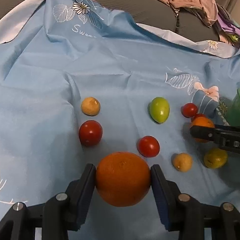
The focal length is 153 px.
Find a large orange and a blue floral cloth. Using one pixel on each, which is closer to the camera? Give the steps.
Large orange: pixel (123, 179), depth ≈ 10.1 cm
Blue floral cloth: pixel (30, 106), depth ≈ 17.2 cm
Depths: 10.1 < 17.2
Answer: large orange
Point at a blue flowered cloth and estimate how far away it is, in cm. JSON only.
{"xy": [99, 66], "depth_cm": 25.2}
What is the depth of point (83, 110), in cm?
20.7
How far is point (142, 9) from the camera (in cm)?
42.2
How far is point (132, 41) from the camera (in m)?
0.462
